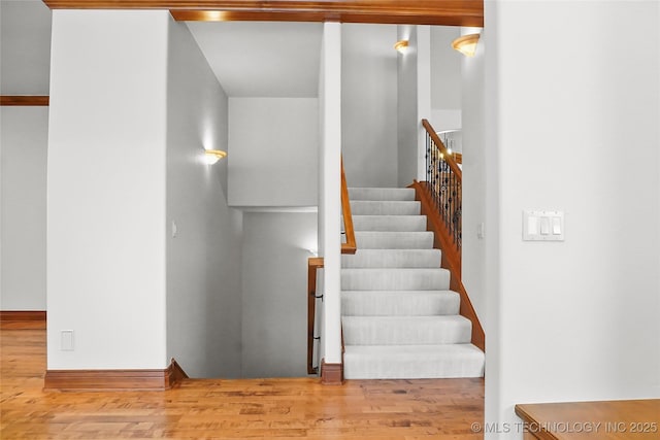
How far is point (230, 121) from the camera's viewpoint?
681cm

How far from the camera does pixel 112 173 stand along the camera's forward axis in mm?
3541

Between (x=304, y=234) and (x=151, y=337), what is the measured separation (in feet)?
15.1

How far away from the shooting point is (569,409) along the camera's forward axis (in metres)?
1.74

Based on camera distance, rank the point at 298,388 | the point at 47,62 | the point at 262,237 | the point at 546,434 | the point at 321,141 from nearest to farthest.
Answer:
the point at 546,434 < the point at 298,388 < the point at 321,141 < the point at 47,62 < the point at 262,237

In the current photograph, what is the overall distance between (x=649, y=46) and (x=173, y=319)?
10.9 feet

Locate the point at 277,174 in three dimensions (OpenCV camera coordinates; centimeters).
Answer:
(-72, -62, 693)

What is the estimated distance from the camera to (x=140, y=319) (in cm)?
353

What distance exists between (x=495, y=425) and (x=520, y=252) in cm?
63

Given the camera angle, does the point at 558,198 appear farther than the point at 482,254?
No

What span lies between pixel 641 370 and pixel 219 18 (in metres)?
3.38

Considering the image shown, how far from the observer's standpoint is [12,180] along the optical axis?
6.47 m

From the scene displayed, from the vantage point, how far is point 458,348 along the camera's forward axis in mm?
3965

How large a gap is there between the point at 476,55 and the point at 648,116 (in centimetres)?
229

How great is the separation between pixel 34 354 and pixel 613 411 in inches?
186

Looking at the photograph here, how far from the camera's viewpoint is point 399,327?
416 centimetres

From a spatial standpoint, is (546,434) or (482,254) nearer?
(546,434)

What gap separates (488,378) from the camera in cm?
190

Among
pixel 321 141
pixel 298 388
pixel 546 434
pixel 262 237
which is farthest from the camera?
pixel 262 237

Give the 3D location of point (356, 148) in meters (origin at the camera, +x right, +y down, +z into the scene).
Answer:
(0.38, -1.03, 7.29)

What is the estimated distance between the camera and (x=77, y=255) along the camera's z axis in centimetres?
354

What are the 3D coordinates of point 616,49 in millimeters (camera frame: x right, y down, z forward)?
(1036, -616, 1823)

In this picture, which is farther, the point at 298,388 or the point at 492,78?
the point at 298,388
